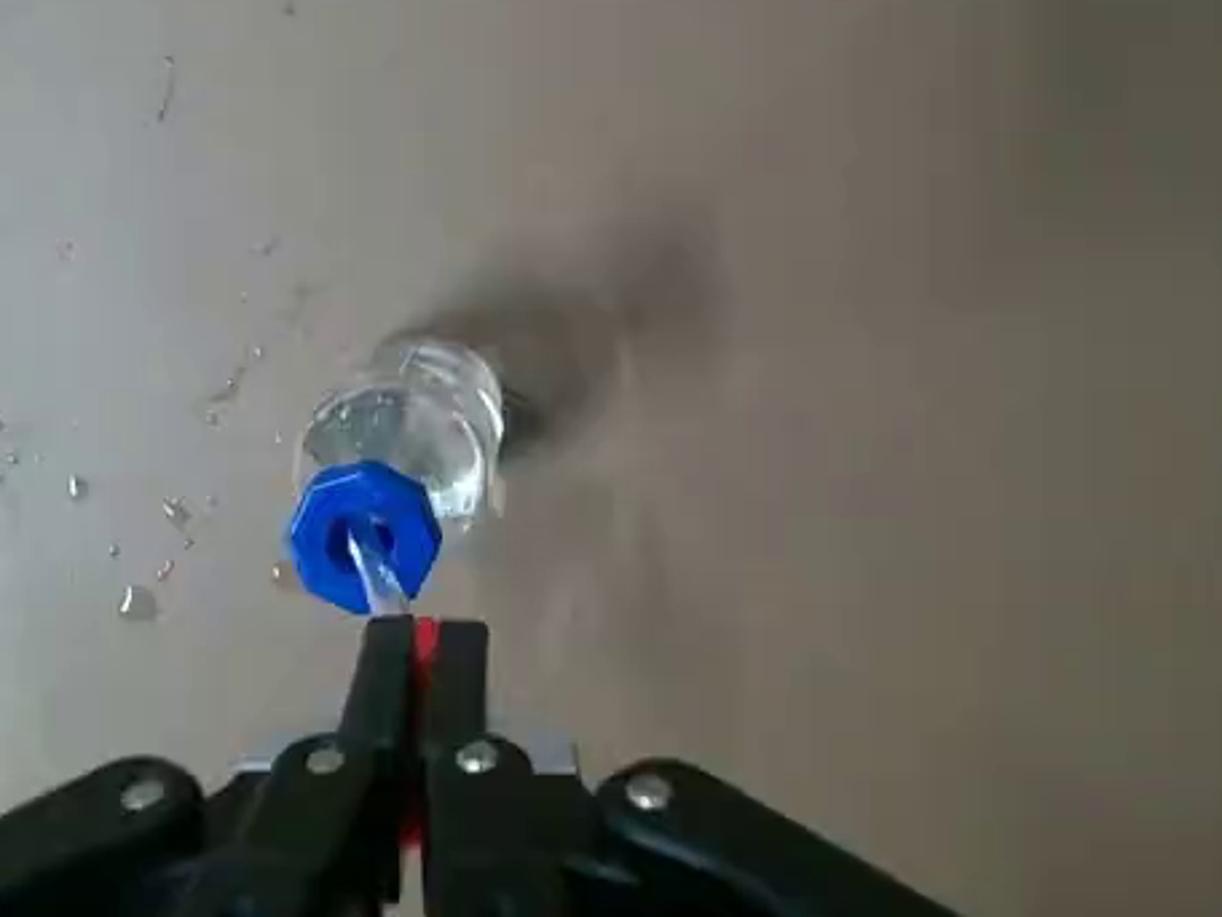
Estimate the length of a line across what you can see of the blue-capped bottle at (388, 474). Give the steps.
True size ≈ 5.6 cm
Edges: (301, 462), (498, 489)
Size in the image = √((498 - 301)² + (489 - 462)²) = 199 px
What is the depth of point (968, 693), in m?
0.36
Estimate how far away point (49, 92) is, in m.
0.33
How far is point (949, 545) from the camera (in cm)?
34.9
